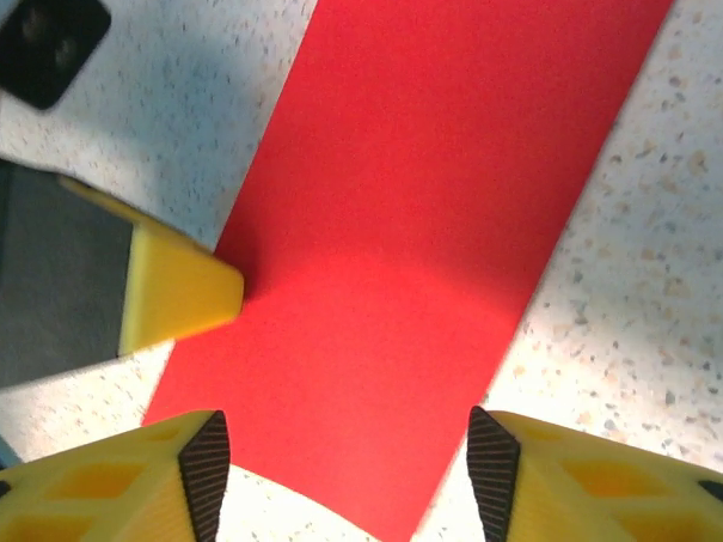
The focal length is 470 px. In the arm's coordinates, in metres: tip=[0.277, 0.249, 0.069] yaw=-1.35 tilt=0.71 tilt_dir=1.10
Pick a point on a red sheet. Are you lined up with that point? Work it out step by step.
Red sheet: at (448, 108)
Where the gripper would land if lowered straight down: (459, 366)
Gap right in the picture ~ -0.002 m
Gap up in the picture ~ 0.077 m
Picture right, in the arm's axes = (cos(yaw), sin(yaw)) = (cos(-1.35), sin(-1.35)) = (0.219, -0.976)
Picture up, in the arm's axes = (-sin(yaw), cos(yaw)) = (0.976, 0.219)
Move = gap right * picture right + gap up * picture up = -0.002 * (0.219, -0.976) + 0.077 * (0.976, 0.219) = (0.075, 0.019) m
New position = tip + move = (0.277, 0.249) + (0.075, 0.019) = (0.352, 0.268) m
Distance to move = sqrt(0.075**2 + 0.019**2) = 0.077 m
Lined up (within 0.02 m)? 0.077 >= 0.02, so no
